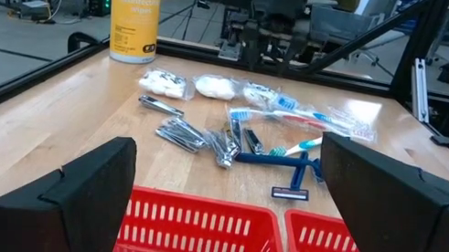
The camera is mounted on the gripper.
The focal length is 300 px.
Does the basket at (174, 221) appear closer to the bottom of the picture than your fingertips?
yes
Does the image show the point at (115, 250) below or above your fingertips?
below
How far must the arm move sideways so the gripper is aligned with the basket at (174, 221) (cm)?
left 3.2 cm
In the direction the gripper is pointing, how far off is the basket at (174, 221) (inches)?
3.9 in
